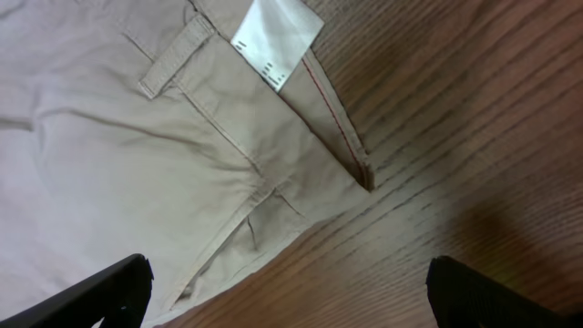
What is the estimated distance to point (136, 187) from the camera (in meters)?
0.20

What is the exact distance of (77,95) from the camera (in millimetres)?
193

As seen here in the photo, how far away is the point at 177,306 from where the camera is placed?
0.24 meters

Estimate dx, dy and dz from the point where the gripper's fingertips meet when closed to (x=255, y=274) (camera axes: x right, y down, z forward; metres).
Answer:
(-0.026, 0.052, 0.134)

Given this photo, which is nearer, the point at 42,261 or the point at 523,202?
the point at 523,202

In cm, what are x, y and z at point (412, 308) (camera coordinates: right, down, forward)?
(9.0, 10.7, 21.5)

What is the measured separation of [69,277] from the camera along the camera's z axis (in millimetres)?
258

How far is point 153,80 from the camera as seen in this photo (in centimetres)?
17.1

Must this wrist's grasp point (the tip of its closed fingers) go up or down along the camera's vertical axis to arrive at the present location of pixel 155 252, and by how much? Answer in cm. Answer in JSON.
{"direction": "down", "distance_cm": 3.2}

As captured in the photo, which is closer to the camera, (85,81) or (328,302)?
(85,81)

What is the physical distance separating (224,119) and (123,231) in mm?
122

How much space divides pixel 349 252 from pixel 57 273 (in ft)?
0.84

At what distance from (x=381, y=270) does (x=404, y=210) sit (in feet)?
0.17

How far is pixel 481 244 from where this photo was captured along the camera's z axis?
18.7 cm

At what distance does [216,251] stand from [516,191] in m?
0.19

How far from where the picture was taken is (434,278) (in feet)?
0.30

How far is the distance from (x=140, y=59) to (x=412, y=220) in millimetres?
192

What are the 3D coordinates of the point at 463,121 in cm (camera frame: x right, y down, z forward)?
(9.6, -2.3, 16.2)

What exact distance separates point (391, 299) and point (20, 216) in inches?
12.06

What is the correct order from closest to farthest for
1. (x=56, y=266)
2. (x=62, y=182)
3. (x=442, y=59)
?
(x=442, y=59) < (x=62, y=182) < (x=56, y=266)

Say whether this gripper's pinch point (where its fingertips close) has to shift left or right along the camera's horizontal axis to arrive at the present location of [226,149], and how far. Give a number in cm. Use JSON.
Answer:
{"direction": "left", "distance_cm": 3.7}

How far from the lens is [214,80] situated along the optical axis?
0.17 metres

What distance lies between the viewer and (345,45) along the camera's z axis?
6.24 inches

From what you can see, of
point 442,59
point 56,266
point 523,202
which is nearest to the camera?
point 442,59

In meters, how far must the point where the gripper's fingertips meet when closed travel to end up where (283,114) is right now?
0.09

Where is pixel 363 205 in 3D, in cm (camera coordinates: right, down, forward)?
(4.8, 2.8, 19.1)

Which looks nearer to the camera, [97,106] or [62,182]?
[97,106]
